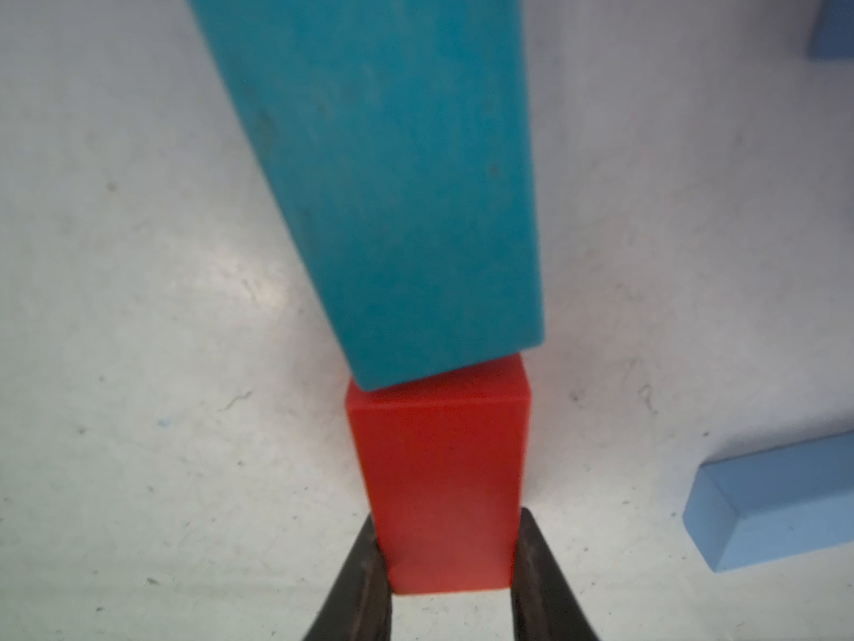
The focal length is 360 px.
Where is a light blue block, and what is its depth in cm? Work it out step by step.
Position in the image: (815, 495)
Edges: (807, 442), (830, 546)
Size in the image = sqrt((830 - 807)^2 + (546 - 442)^2) = 107 px
Actual size: about 2.7 cm
Distance from the camera = focal length * actual size / size in the image = 360 * 2.7 / 107 = 9.1 cm
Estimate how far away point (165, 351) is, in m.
0.064
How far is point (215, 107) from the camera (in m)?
0.047
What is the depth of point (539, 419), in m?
0.082
